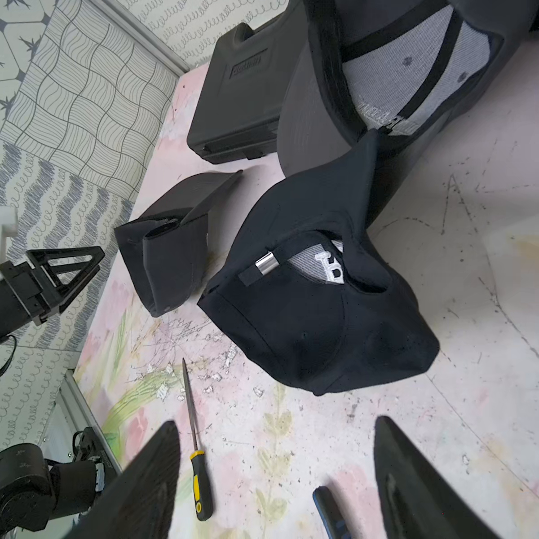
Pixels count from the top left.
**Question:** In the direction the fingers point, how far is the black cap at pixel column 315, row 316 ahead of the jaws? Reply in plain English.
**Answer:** Along where the gripper points, the separation between its tips and the black cap at pixel column 315, row 316 is 0.178 m.

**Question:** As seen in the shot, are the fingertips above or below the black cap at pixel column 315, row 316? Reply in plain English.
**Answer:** In the shot, the fingertips are below the black cap at pixel column 315, row 316.

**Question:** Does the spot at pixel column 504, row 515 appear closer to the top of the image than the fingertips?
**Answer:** No.

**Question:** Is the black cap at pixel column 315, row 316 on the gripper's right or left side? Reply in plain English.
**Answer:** The side of the gripper that the black cap at pixel column 315, row 316 is on is the right.

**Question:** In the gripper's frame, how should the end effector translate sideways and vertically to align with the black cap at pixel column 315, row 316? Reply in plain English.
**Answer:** The alignment correction needed for the black cap at pixel column 315, row 316 in gripper coordinates is 0.040 m to the right and 0.085 m down.

